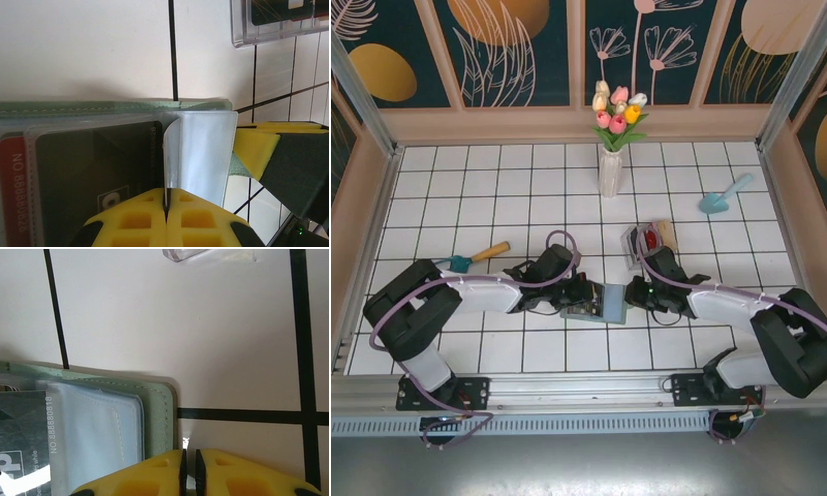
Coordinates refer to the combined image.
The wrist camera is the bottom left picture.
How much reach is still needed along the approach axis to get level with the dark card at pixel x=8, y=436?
About 2.1 centimetres.
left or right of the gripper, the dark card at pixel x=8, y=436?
Should be left.
